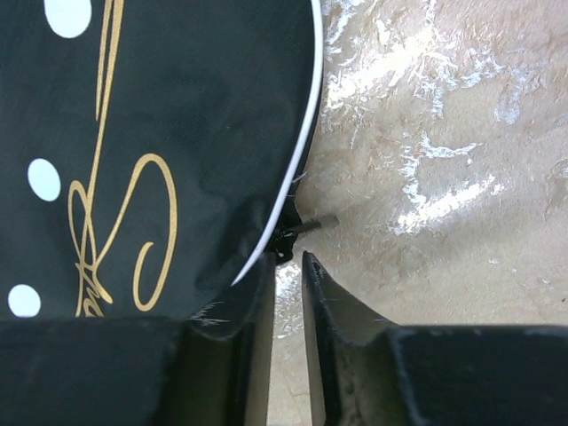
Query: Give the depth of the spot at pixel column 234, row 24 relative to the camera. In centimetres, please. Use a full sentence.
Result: In this image, the depth of the spot at pixel column 234, row 24 is roughly 13 cm.
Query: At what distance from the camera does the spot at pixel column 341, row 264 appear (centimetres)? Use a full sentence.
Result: The range from the camera to the spot at pixel column 341, row 264 is 17 cm.
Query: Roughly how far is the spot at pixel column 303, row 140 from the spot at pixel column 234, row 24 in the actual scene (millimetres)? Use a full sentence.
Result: The actual distance between the spot at pixel column 303, row 140 and the spot at pixel column 234, row 24 is close to 49 mm.
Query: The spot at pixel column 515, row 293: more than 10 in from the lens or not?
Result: No.
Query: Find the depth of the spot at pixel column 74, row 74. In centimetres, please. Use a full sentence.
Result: From where the picture was taken, the spot at pixel column 74, row 74 is about 14 cm away.
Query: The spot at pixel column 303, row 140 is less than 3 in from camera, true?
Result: No.
